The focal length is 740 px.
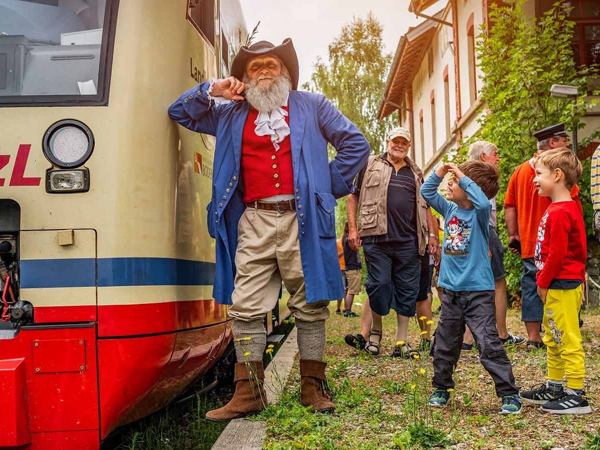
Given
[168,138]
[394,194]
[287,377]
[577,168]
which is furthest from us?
[394,194]

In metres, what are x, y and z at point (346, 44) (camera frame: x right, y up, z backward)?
(2.13, 8.22, -33.62)

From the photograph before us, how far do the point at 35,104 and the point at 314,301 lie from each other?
1.61 metres

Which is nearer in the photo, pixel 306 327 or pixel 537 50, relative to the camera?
pixel 306 327

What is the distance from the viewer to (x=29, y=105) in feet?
10.4

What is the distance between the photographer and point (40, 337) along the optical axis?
3.01 metres

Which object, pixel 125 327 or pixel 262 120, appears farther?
pixel 262 120

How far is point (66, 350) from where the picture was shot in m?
3.01

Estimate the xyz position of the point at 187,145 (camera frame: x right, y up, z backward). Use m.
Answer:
(-0.59, 0.41, -3.87)

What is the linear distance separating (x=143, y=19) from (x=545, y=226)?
239cm

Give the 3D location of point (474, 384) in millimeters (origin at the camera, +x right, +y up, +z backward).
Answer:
(1133, -1036, -4809)

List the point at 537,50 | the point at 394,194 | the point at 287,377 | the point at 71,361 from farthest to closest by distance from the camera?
the point at 537,50 > the point at 394,194 > the point at 287,377 > the point at 71,361

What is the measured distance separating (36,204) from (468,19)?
15.0 meters

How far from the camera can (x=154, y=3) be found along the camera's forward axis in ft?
11.4

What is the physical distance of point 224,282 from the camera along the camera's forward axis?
3.84 metres

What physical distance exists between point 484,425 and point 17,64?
2.82 metres

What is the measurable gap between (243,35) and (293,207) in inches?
107

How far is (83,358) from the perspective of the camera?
3021 millimetres

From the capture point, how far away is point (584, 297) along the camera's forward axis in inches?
443

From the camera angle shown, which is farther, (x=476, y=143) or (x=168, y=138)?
(x=476, y=143)

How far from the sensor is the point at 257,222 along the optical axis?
152 inches

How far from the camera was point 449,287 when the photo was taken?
420 cm

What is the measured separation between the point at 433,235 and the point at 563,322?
2.31 metres
